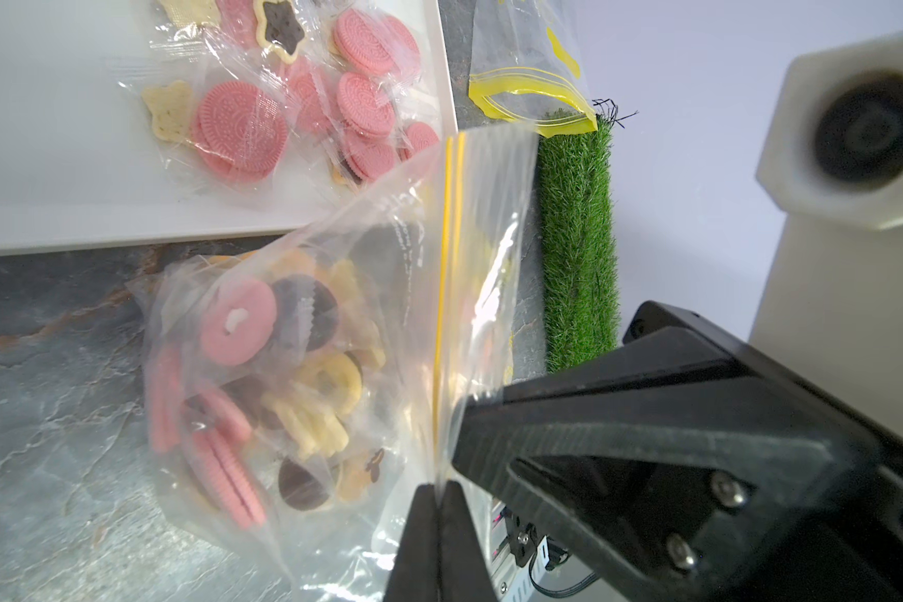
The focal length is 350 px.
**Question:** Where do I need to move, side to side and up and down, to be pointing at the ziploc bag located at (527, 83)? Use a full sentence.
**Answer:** Depth aside, aligning with the ziploc bag located at (527, 83) needs a move of 0.10 meters to the right and 0.12 meters up.

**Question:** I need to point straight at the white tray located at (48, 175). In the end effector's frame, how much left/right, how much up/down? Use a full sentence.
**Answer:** The alignment correction needed for the white tray located at (48, 175) in gripper coordinates is 0.16 meters to the left and 0.07 meters up.

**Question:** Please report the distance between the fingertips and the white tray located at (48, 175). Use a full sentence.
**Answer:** The gap between the jaw tips and the white tray located at (48, 175) is about 0.20 meters.

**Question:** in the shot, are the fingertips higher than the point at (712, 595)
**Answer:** Yes.

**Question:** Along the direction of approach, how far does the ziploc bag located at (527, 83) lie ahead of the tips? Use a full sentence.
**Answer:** The ziploc bag located at (527, 83) lies ahead of the gripper tips, along the gripper axis, by 0.35 meters.

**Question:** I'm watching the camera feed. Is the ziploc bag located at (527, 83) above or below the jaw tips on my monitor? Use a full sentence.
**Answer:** The ziploc bag located at (527, 83) appears above the jaw tips in the frame.

